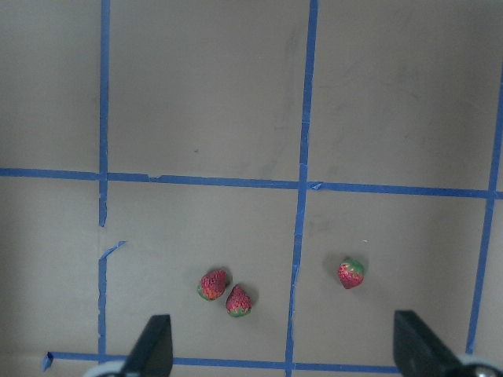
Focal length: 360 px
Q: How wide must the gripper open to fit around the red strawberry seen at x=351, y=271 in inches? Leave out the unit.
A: 1.2
